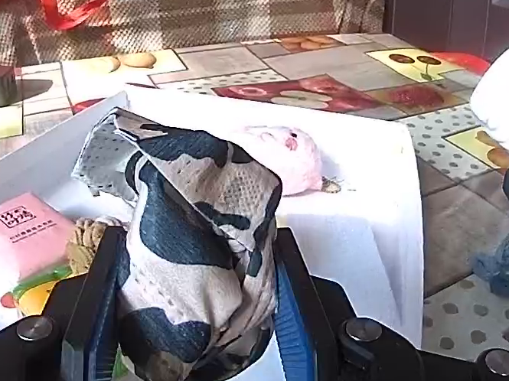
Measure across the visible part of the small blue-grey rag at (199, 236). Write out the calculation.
Physical size ≈ 3.5 cm
Edge pixels: (119, 258), (274, 216)
Apparent size = √((274 - 119)² + (258 - 216)²) = 161 px
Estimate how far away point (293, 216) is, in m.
0.294
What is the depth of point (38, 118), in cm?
46.6
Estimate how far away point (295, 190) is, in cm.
31.2
